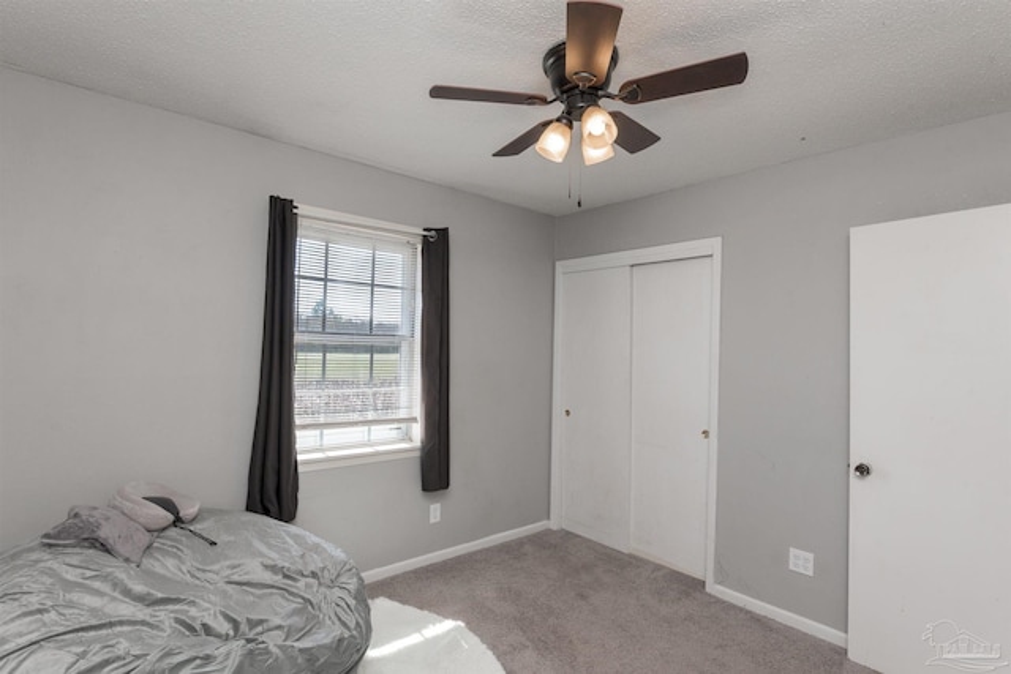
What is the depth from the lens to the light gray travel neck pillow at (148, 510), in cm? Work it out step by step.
Edges: (114, 491), (192, 521)
Physical size across the view ≈ 34.4 cm
Size in pixels = √((192 - 114)² + (521 - 491)²) = 84 px
Focal length ≈ 510 px
Distance = focal length × physical size / size in pixels = 510 × 34.4 / 84 = 208.9 cm
